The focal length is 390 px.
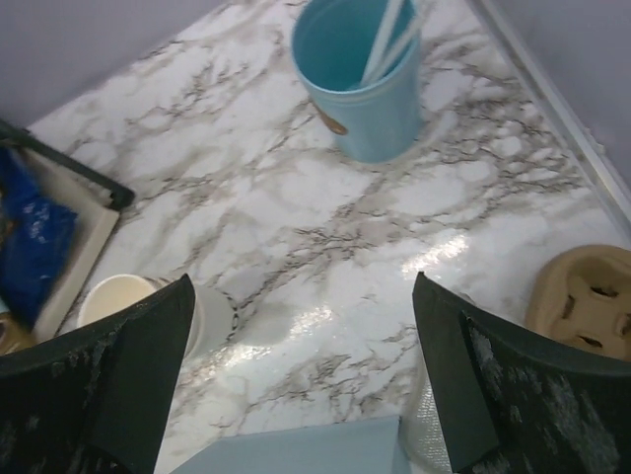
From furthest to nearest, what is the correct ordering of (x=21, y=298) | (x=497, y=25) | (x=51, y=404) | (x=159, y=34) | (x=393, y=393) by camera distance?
(x=159, y=34) → (x=21, y=298) → (x=497, y=25) → (x=393, y=393) → (x=51, y=404)

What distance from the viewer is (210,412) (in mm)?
449

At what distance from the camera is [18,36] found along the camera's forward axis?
48.2cm

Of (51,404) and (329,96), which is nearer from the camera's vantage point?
(51,404)

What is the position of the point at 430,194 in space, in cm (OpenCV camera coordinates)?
(12.3, -4.9, 42.5)

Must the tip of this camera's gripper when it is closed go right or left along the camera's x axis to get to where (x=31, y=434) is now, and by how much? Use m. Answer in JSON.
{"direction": "left", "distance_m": 0.043}

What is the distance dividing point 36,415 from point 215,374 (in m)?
0.415

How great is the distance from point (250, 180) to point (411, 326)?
25.8 cm

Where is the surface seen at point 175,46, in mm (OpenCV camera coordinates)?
(-206, -276, 551)

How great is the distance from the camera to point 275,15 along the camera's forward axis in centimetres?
51.6

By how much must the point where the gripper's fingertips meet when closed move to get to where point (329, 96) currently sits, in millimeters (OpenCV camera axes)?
(15, -133, 158)

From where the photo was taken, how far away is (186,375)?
0.464m

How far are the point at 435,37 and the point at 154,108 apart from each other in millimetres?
384

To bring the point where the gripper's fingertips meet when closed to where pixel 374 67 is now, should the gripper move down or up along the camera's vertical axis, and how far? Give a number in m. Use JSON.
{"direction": "up", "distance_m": 0.175}

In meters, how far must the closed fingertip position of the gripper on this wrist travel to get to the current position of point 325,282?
0.292

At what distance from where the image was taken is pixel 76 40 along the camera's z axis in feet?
1.685

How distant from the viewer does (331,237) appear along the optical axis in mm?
446

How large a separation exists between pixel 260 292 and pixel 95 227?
0.233 metres

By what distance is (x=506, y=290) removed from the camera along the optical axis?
39.0 centimetres

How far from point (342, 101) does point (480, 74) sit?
216 millimetres

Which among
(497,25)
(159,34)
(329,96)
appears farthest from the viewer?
(159,34)

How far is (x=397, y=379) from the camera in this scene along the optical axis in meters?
0.403

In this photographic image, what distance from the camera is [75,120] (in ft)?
1.894

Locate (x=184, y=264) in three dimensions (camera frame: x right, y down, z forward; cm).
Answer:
(-16.9, 3.2, 49.0)

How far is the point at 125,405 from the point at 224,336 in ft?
1.080

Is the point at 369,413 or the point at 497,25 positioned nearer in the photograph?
the point at 369,413

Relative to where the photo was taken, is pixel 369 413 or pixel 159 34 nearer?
pixel 369 413
